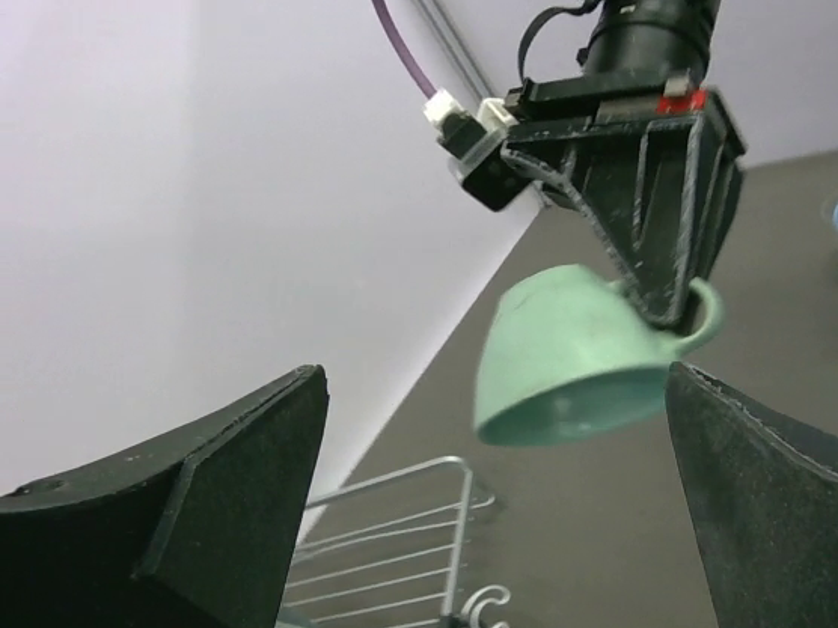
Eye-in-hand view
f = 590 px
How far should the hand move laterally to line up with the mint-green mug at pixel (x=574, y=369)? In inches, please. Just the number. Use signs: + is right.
1.2
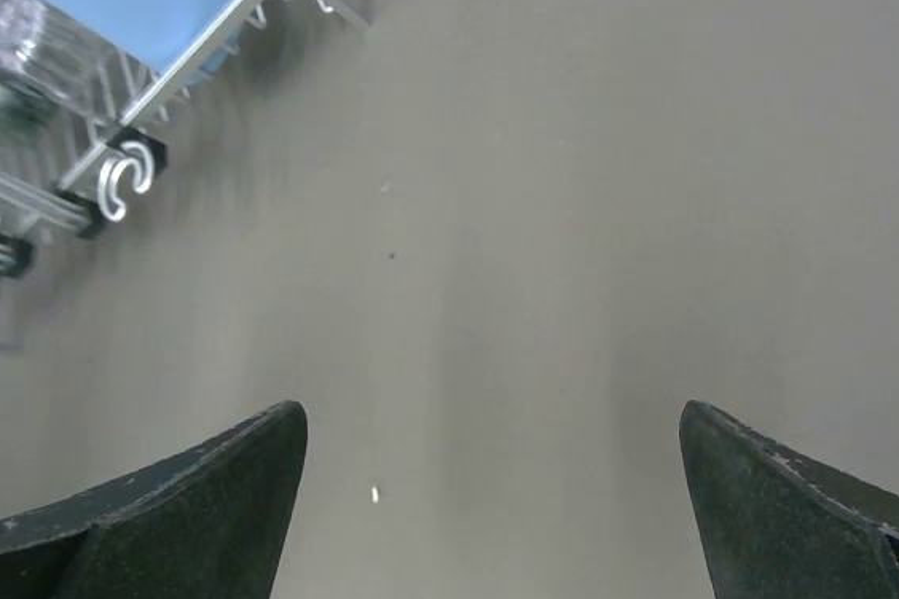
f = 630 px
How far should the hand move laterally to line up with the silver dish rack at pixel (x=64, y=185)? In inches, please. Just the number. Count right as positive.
-11.1
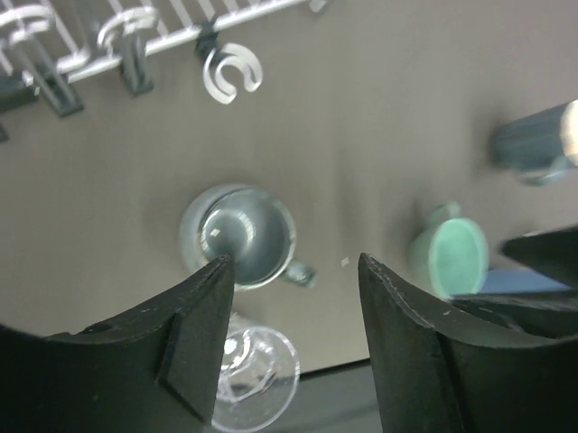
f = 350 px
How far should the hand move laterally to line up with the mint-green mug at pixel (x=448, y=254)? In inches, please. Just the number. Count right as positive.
7.7
